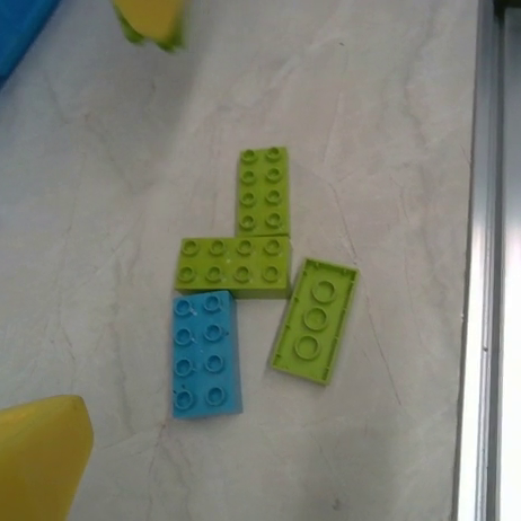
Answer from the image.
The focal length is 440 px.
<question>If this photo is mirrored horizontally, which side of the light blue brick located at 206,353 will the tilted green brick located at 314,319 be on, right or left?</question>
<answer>Left</answer>
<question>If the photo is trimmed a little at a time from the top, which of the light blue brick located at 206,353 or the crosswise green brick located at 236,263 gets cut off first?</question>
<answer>The crosswise green brick</answer>
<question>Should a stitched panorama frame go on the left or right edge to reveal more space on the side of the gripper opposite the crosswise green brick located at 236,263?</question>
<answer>Right</answer>
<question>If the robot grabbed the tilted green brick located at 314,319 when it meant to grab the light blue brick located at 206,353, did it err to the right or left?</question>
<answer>Right</answer>
